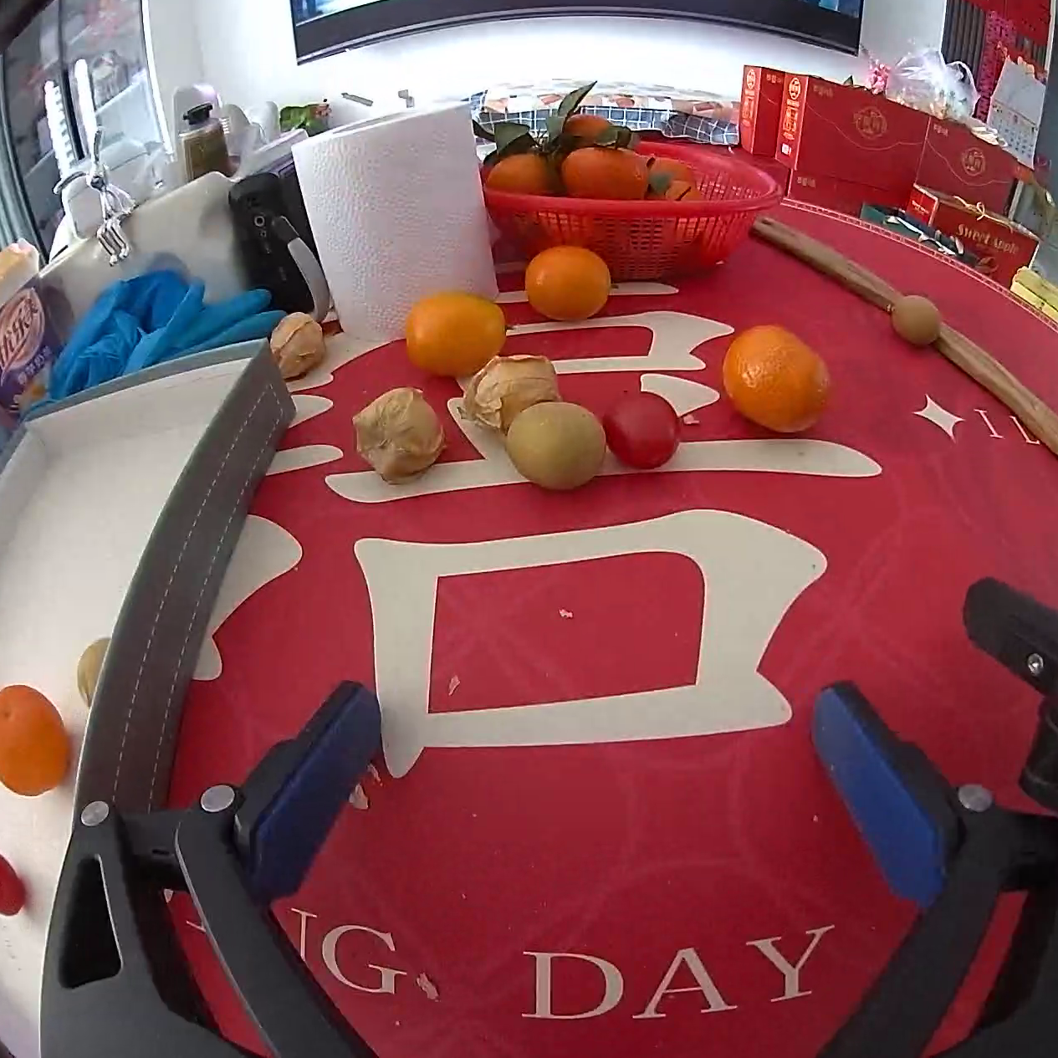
[request] If objects were handed over in order from the top of the image to the bottom, which of the red tomato located at x=641, y=429 or the paper towel roll would be handed over last?
[reply] the red tomato
[request] Does moving the paper towel roll rightward, as the camera sees it, eat into the gap between it and the red tomato located at x=641, y=429?
[reply] yes
